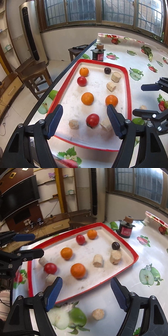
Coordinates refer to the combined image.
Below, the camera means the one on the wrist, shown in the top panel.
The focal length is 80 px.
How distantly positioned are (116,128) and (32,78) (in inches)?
41.83

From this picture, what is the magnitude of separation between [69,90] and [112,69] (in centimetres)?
19.7

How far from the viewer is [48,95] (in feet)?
0.751

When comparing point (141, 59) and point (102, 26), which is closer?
point (141, 59)

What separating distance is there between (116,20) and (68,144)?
1689 mm

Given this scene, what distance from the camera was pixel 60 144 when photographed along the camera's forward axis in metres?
0.148

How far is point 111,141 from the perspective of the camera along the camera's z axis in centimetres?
14.8

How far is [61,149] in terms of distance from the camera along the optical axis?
138 millimetres

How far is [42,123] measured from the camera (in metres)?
0.069

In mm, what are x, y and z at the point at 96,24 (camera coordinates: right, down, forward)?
(211, -1010, 1054)

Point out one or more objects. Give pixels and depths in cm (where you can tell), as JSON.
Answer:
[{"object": "windows", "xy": [101, 11]}, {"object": "glossy tablecloth", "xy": [133, 60], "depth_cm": 39.4}]

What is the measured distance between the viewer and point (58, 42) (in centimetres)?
156.5

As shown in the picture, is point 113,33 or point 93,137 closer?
point 93,137

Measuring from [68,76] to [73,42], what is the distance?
4.804 ft

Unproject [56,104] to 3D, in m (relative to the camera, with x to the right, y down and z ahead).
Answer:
(-0.078, 0.057, 0.207)

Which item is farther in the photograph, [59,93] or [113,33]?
[113,33]

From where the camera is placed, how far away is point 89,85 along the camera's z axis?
27.1 centimetres

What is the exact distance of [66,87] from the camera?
26.0 cm
